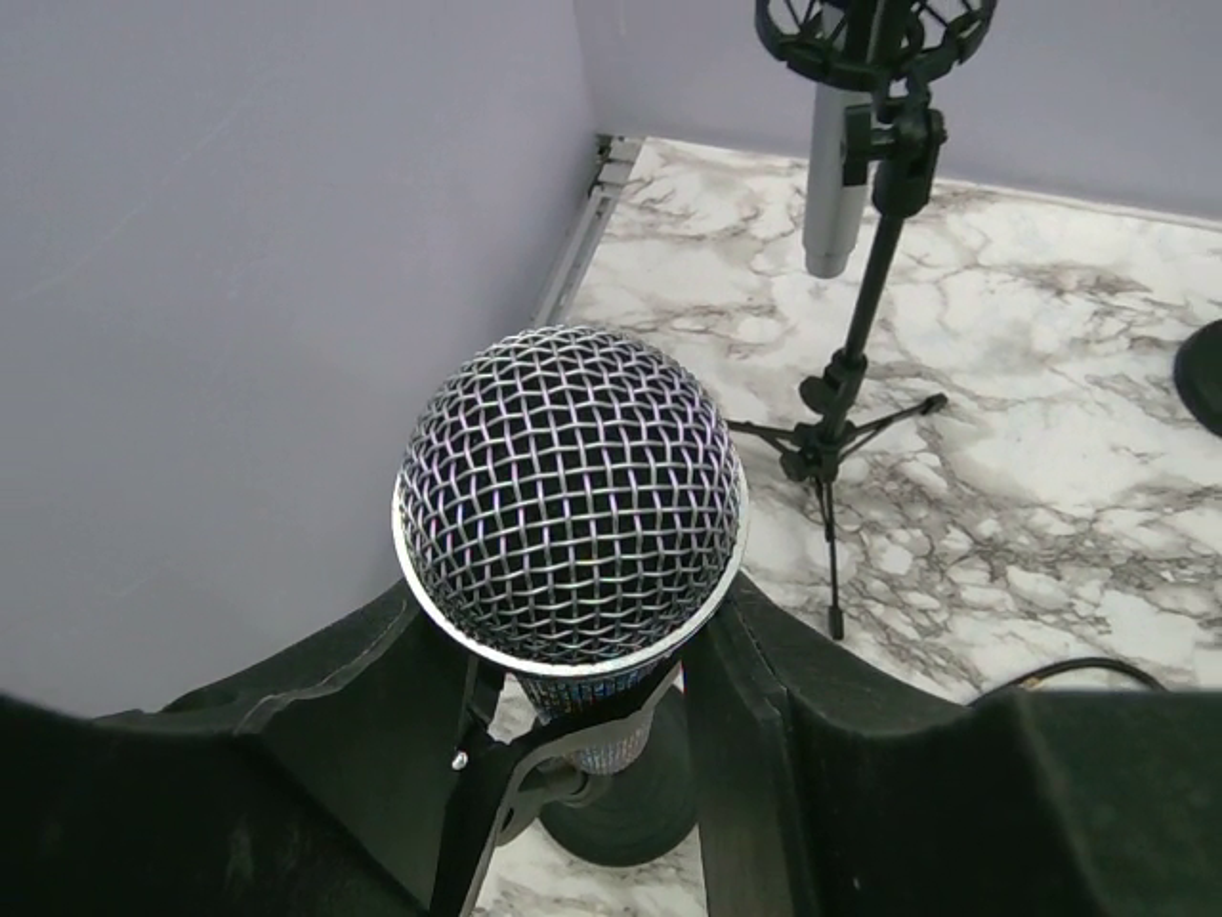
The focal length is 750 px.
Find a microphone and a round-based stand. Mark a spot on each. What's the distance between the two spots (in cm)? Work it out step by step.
Microphone: at (569, 520), depth ≈ 9.3 cm
Round-based stand: at (642, 816), depth ≈ 44.3 cm
Difference across the image ≈ 20.2 cm
Depth difference = 44.3 − 9.3 = 35.0 cm
Total distance = √(difference across the image² + depth difference²) = √(20.2² + 35.0²) = 40.4 cm
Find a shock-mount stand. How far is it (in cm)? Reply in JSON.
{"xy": [905, 148], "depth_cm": 26.3}
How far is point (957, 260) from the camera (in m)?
0.605
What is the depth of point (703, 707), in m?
0.118
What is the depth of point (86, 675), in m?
0.317
